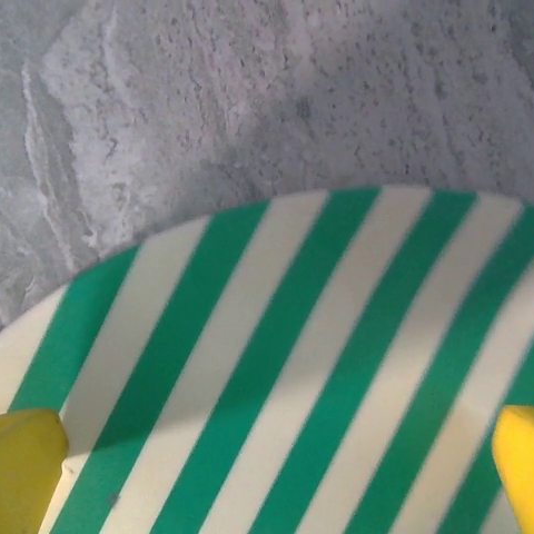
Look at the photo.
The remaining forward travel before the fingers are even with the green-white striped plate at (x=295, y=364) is 11 millimeters.
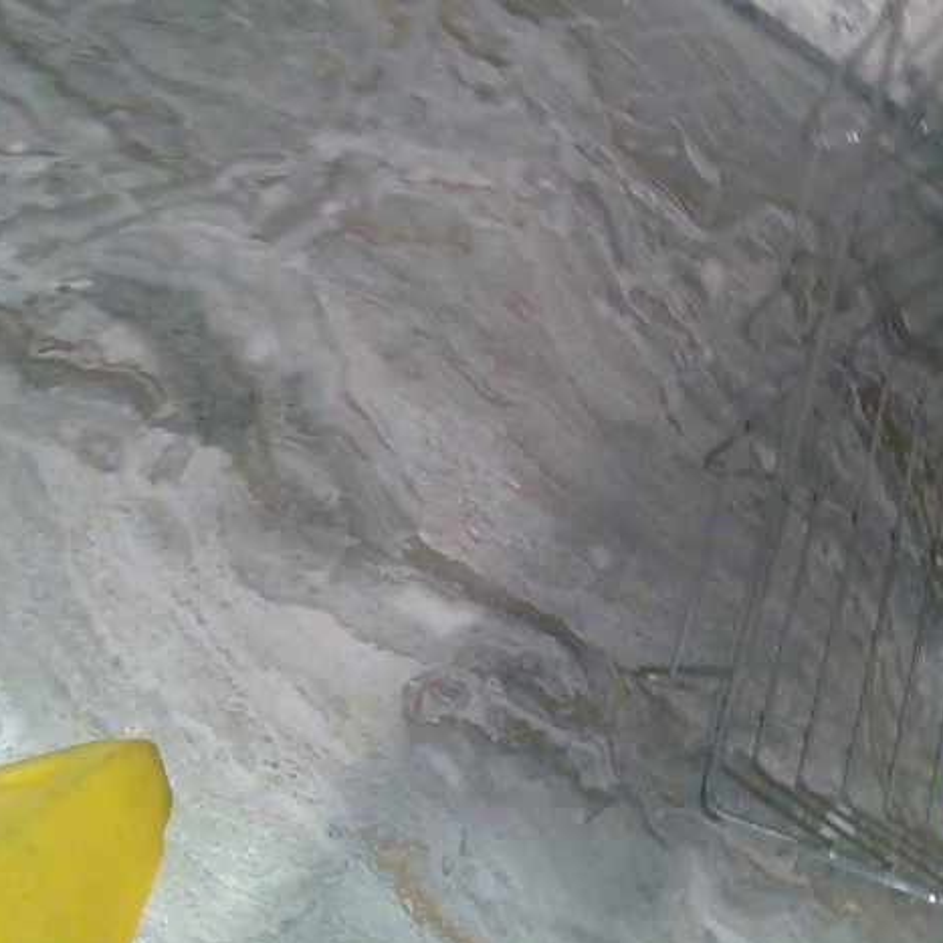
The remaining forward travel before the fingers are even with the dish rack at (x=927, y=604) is 297 millimeters.
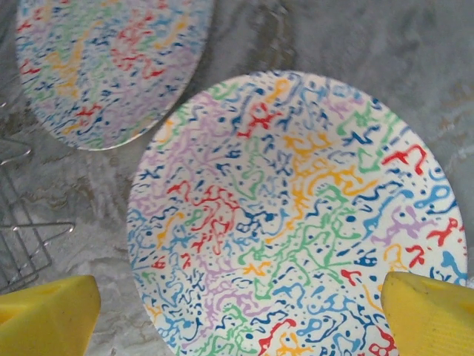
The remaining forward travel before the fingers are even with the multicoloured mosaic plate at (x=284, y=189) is 122 millimeters.
